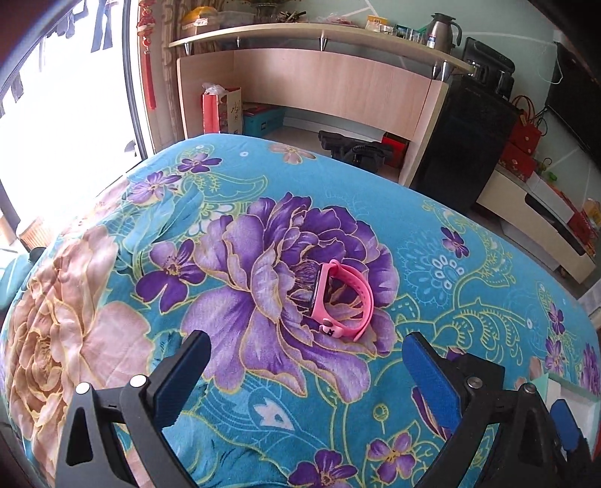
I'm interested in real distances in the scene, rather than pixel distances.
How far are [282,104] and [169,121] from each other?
27.46 inches

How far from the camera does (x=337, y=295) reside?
193 millimetres

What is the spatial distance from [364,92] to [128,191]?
121.2cm

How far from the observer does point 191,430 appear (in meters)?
0.110

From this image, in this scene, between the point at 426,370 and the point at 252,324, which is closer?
the point at 426,370

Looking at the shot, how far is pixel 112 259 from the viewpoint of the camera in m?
0.167

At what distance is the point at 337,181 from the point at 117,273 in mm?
276

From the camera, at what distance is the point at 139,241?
18.8cm

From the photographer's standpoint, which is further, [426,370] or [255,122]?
[255,122]

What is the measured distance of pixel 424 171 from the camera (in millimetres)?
992

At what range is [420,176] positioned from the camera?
1037 mm

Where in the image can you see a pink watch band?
(340,302)

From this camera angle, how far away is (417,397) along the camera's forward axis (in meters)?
0.141

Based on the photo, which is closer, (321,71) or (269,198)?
(269,198)

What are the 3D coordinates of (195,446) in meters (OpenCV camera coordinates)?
(-0.072, 0.120, 0.104)

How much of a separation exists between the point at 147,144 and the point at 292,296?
146.9 cm

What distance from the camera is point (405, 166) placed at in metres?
0.956

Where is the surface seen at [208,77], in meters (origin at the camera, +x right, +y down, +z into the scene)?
(-0.551, -1.076, 0.906)
